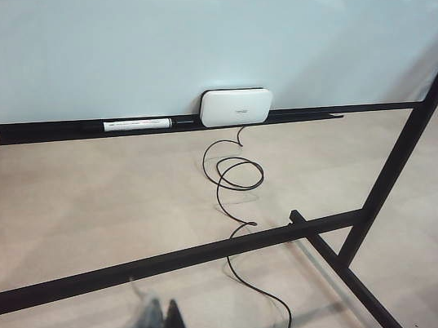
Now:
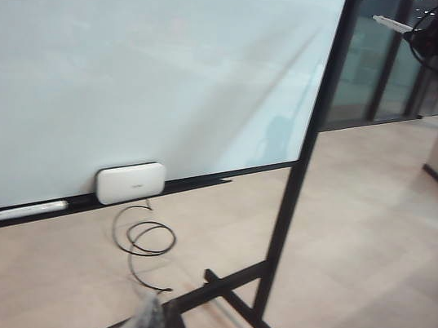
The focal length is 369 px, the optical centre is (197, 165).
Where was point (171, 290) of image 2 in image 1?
[255, 224]
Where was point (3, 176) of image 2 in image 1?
[116, 88]
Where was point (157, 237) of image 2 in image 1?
[245, 173]
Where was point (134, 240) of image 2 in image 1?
[222, 173]
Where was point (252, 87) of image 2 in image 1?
[385, 7]
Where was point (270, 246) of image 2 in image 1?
[370, 195]
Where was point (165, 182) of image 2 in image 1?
[270, 111]
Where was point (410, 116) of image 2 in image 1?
out of view
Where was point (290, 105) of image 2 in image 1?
[427, 34]
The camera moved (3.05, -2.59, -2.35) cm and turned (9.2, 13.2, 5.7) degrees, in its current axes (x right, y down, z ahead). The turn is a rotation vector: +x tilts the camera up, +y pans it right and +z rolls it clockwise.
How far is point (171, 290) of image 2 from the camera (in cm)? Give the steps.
Match in image 1: (255, 224)
Lens distortion: small
Corrected for the turn = (255, 224) rotated by (-9.2, -13.2, -5.7) degrees = (179, 284)
Disparity in x = 179 − 171 = 8 px, too small to triangulate
Depth by eye ≈ 143.6 cm
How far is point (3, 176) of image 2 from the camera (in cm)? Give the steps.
Match in image 1: (116, 88)
Lens distortion: small
Corrected for the turn = (116, 88) rotated by (-9.2, -13.2, -5.7) degrees = (18, 158)
Disparity in y = 158 − 176 = -18 px
Pixels from centre = 158 − 165 = -7 px
Depth = (focal length × move down − pixels from centre × move ahead) ÷ disparity = (369 × (-2.59) − (-7) × (-2.35)) ÷ (-18) = (-955.71 − 16.45) ÷ (-18) = -972.16 ÷ (-18) = 54.0 cm
